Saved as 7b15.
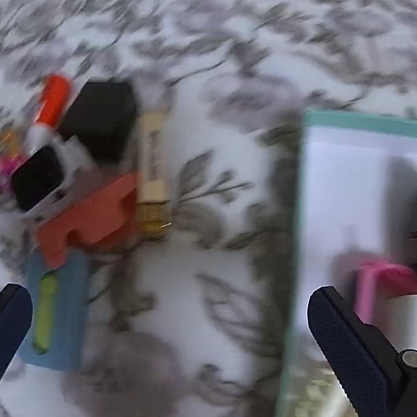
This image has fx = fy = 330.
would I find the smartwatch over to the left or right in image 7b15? left
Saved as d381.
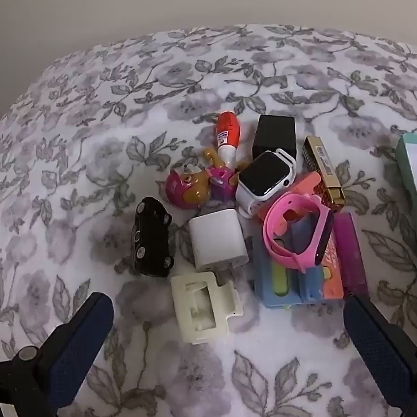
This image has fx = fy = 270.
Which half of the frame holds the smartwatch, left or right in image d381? right
